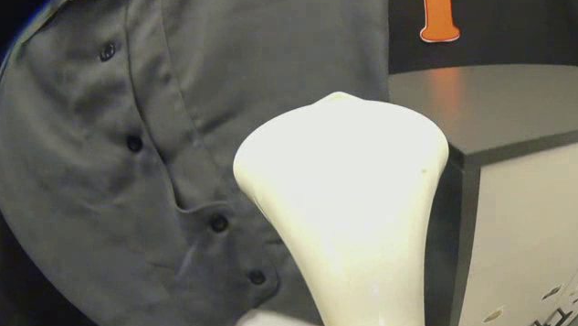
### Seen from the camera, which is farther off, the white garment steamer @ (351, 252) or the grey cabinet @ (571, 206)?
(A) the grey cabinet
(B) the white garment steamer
(A)

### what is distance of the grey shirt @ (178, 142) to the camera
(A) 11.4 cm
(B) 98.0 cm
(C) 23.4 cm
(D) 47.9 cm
(C)

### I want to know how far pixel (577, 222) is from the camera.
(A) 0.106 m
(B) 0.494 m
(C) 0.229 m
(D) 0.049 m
(C)

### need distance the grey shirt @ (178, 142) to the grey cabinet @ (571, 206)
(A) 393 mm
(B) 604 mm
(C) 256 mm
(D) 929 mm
(A)

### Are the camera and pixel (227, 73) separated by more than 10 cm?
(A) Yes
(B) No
(A)

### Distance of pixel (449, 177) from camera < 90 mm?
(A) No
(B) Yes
(A)

